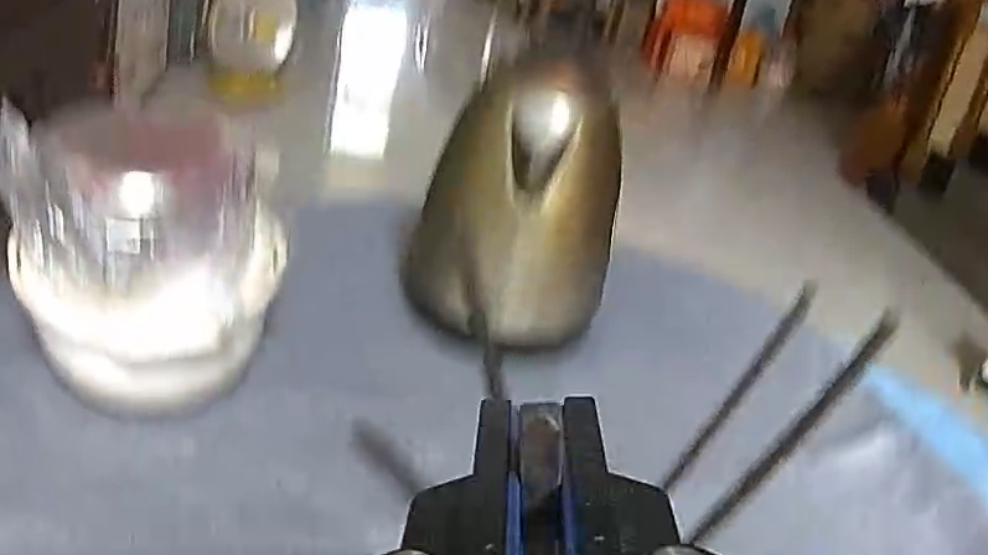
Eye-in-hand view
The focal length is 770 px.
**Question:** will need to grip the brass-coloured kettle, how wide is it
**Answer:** ~5.4 inches

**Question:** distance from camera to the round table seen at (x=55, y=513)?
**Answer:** ~13.2 inches

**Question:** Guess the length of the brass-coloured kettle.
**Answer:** ~7.9 inches

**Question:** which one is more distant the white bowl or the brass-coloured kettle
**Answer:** the brass-coloured kettle

